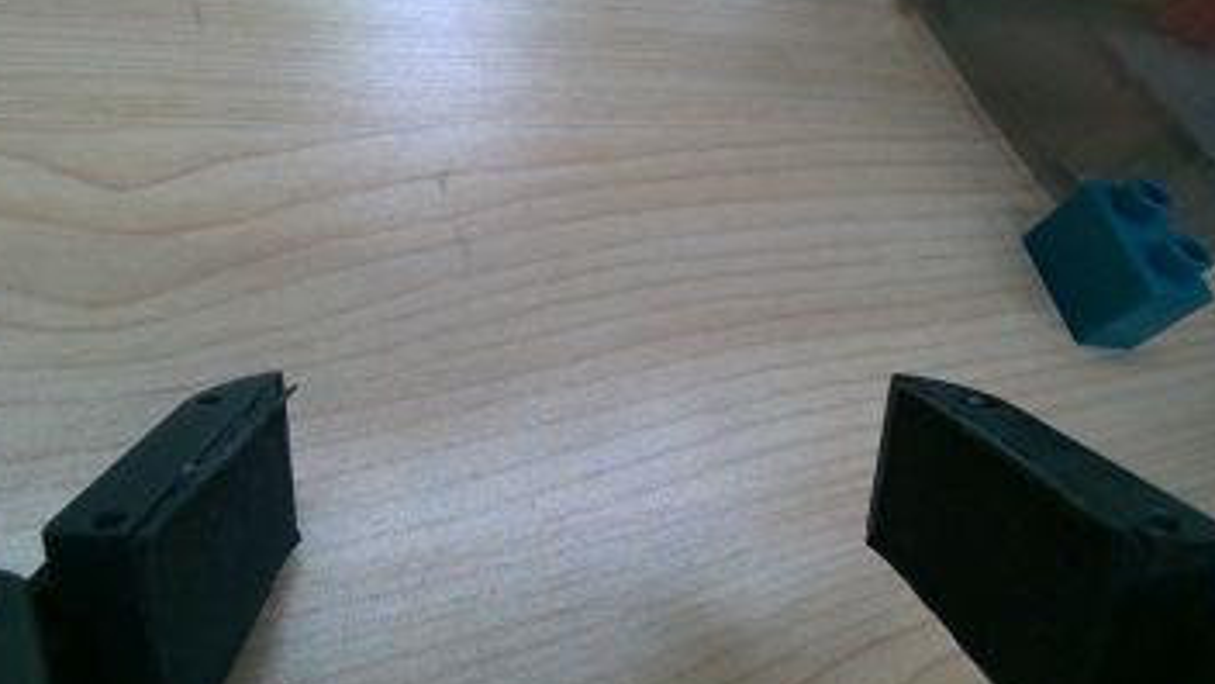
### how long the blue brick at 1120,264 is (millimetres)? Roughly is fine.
33

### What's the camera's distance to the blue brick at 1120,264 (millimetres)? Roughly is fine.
155

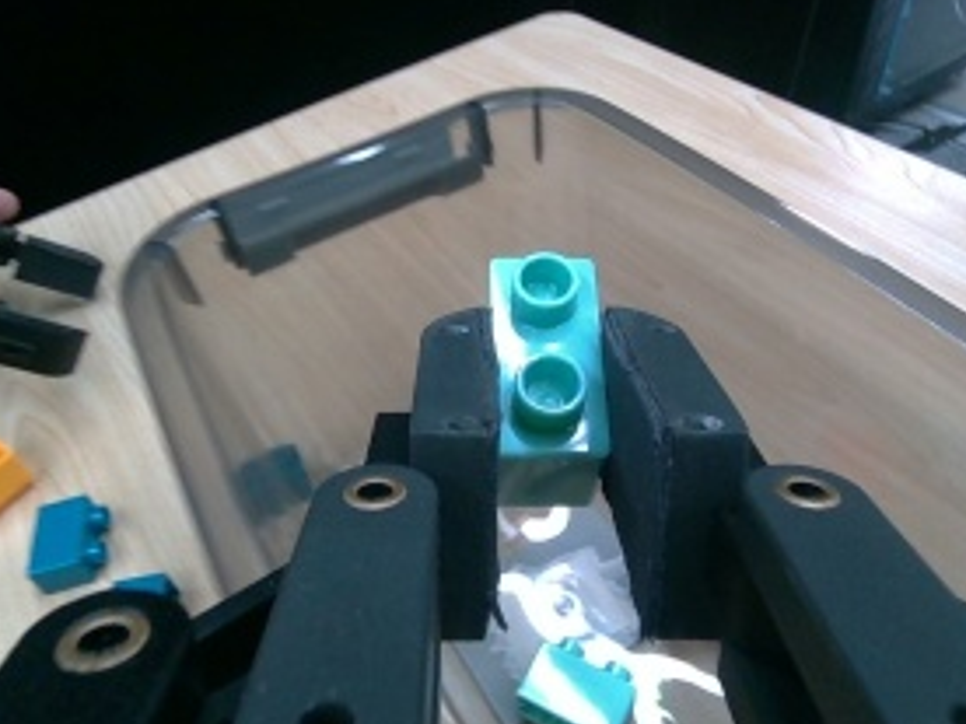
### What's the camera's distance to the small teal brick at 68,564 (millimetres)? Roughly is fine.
278

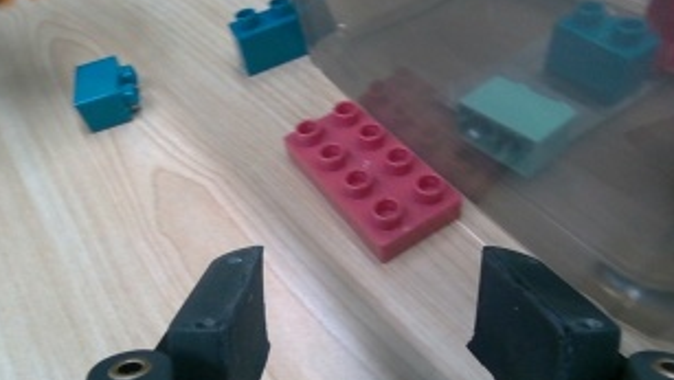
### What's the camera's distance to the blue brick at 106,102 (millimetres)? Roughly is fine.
202

